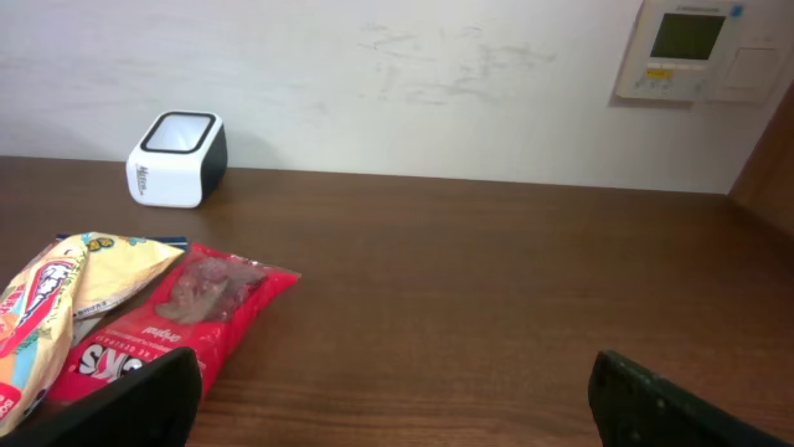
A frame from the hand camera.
The arm's lateral step to align the jaws with the glossy red plastic packet is 14.8 cm left.
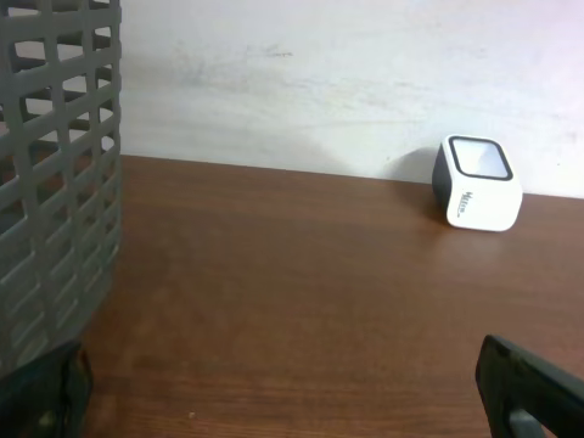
The arm's lateral step to align the jaws with the grey slatted basket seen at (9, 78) is 11.8 cm left.
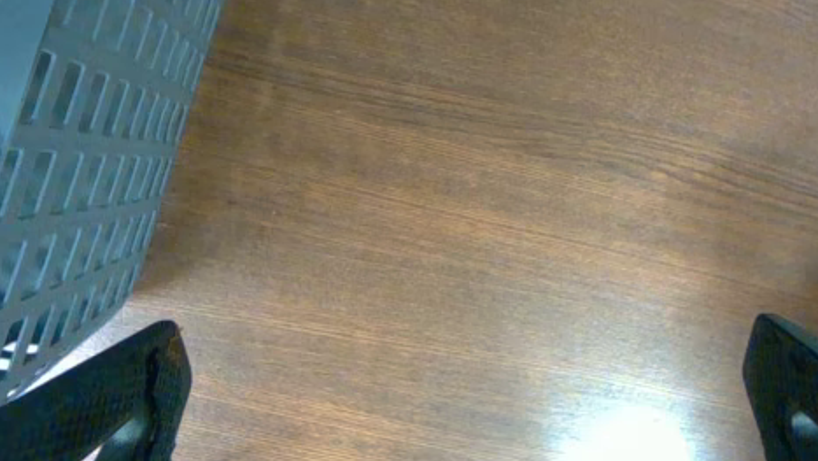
The arm's lateral step to align the jaws with the grey slatted basket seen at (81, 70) is 16.4 cm left.
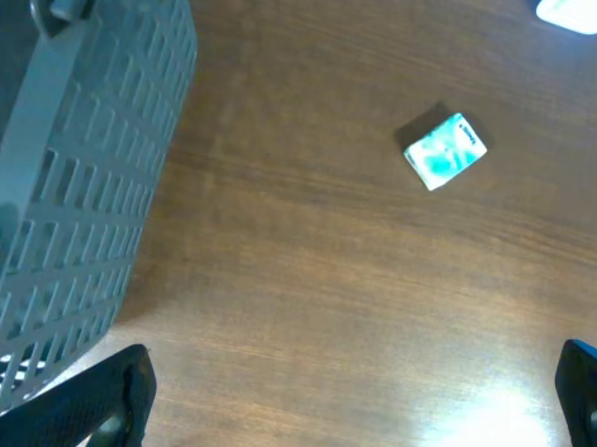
The arm's lateral step to align the jaws with the grey slatted basket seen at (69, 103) is 15.1 cm left.
